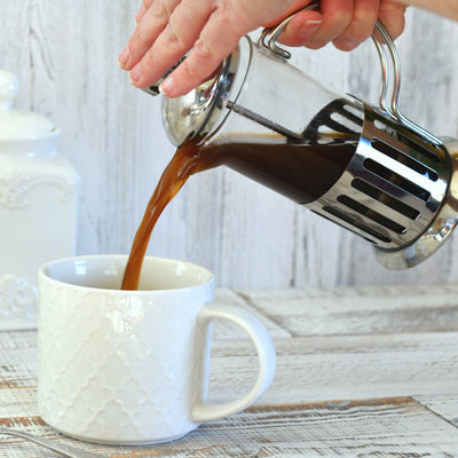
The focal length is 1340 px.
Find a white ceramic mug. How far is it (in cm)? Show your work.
Position in the image: (132, 349)
Edges: (38, 340), (274, 365)
Size in pixels = √((274 - 38)² + (365 - 340)²) = 237 px
Real size ≈ 13.2 cm
Depth = focal length × real size / size in pixels = 1340 × 13.2 / 237 = 74.6 cm
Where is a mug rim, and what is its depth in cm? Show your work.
Position in the image: (125, 257)
Edges: (38, 270), (212, 277)
Size in pixels = √((212 - 38)² + (277 - 270)²) = 174 px
Real size ≈ 10.1 cm
Depth = focal length × real size / size in pixels = 1340 × 10.1 / 174 = 77.8 cm
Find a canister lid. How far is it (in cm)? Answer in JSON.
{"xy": [0, 112], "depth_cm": 94.7}
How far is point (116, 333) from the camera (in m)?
0.735
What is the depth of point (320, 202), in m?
0.794
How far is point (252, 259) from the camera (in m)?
1.083
